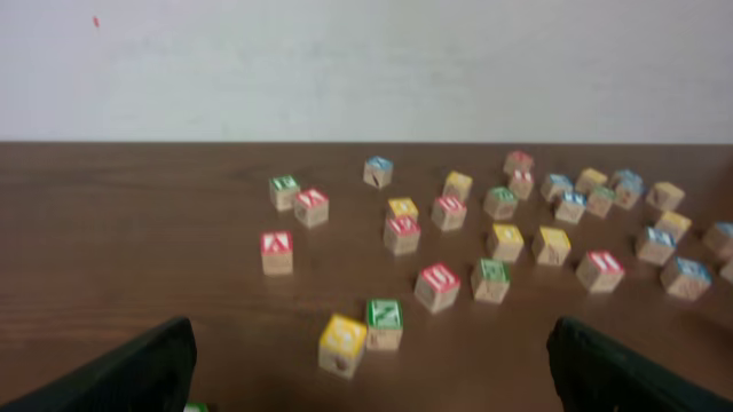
Q: To make space for a caption beside the cube at [685, 278], away from the yellow block at [345, 333], should the image be padded on the right or left edge?
A: right
Q: With columns numbered from the left edge, is the column shift that would bring the cube at [685, 278] to the centre negative or positive?
A: negative
